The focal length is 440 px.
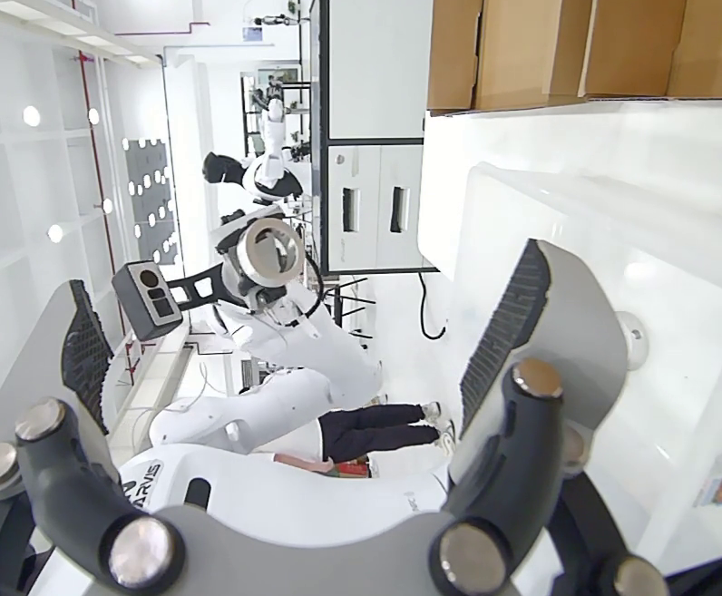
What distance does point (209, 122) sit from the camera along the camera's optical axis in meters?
5.917

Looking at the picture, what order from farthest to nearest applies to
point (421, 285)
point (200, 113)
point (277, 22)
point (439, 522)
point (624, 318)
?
point (200, 113), point (277, 22), point (421, 285), point (624, 318), point (439, 522)

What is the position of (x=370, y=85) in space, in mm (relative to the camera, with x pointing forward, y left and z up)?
(983, -13, 490)

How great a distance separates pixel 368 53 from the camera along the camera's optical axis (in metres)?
0.954

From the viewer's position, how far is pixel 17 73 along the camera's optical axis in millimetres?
4231

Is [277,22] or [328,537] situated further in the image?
[277,22]

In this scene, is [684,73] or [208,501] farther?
[208,501]

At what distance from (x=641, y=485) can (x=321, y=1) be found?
99.6 centimetres

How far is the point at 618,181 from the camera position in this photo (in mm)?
382

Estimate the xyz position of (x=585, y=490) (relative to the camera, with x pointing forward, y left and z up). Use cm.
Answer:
(8.8, -4.1, -3.6)

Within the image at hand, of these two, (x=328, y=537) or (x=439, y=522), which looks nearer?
(x=439, y=522)

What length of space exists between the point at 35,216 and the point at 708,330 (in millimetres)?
6105

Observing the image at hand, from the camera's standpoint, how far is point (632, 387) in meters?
0.380

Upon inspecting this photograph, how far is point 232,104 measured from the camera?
19.179ft

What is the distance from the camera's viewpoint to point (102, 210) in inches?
238.85

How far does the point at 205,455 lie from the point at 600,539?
495 mm

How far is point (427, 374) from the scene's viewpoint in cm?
304.4

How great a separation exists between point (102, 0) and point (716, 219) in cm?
730.4

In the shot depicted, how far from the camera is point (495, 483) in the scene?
7.0 cm

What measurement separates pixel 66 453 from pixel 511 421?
0.244ft

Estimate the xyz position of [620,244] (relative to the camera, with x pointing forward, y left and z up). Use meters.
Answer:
(0.385, -0.217, 0.044)

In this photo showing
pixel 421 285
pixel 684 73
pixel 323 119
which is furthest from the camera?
pixel 421 285

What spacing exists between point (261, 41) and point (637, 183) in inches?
253.58
